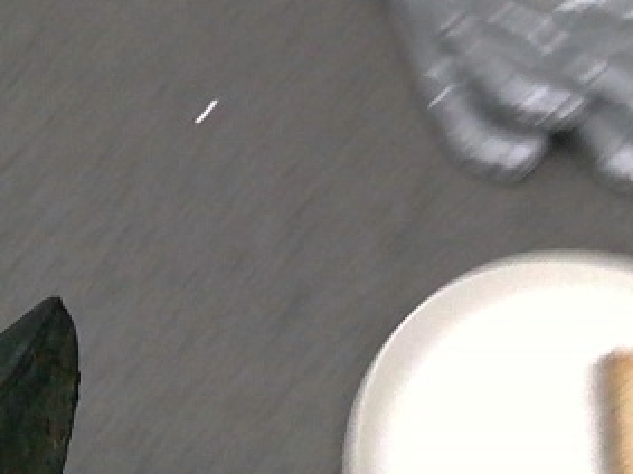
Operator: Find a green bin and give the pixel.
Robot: I don't see the green bin anywhere in the frame.
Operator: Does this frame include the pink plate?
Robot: No
